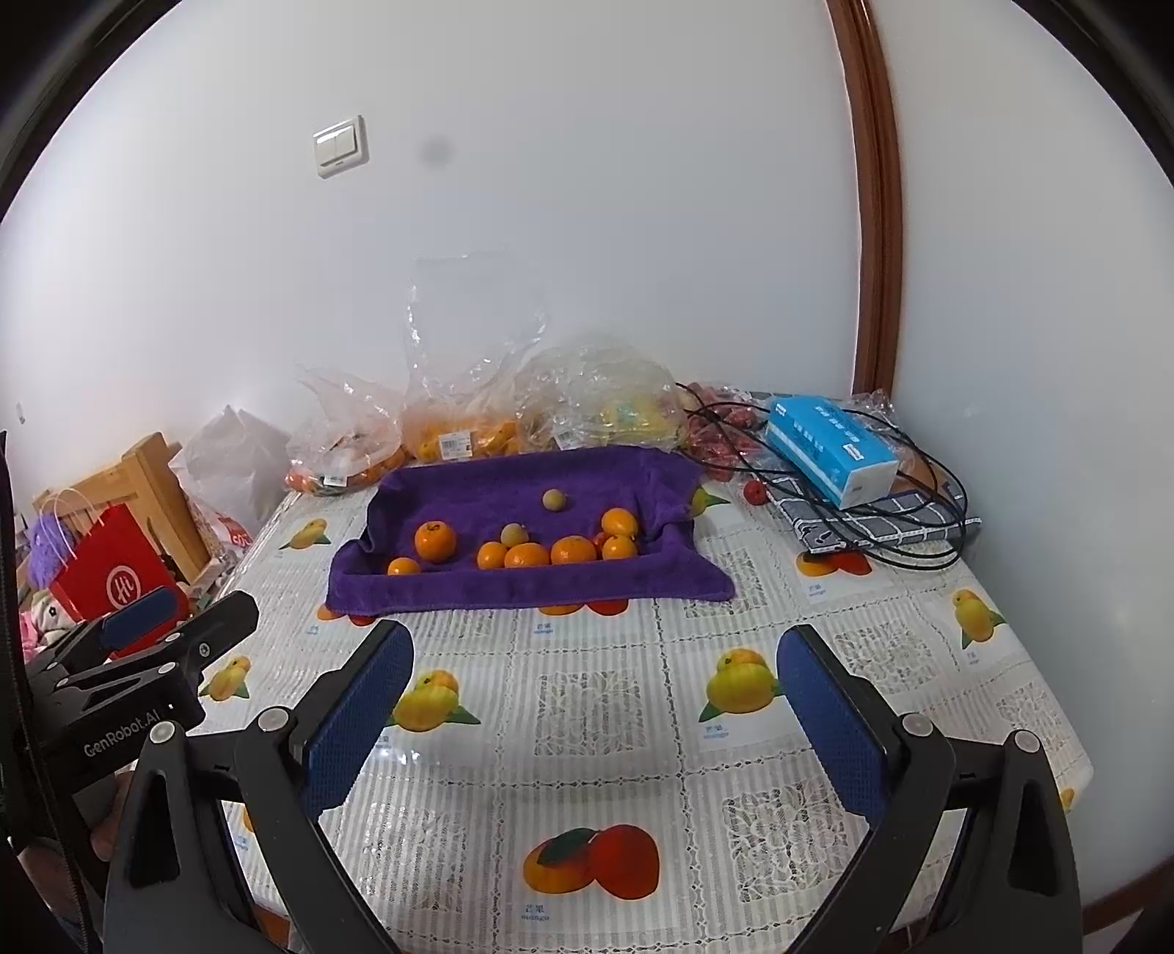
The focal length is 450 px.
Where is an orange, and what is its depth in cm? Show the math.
Pixel: (572, 548)
Edges: (551, 552), (595, 546)
Span in pixels = sqrt((595 - 551)^2 + (552 - 546)^2) = 44 px
Real span: about 4.1 cm
Depth = focal length * real span / span in pixels = 450 * 4.1 / 44 = 41.9 cm
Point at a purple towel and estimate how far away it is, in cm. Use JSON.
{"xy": [475, 498], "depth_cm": 54.3}
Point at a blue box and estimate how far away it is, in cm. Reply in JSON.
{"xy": [837, 452], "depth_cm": 42.5}
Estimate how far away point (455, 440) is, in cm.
61.4
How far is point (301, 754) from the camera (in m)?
0.058
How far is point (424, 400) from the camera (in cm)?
44.4
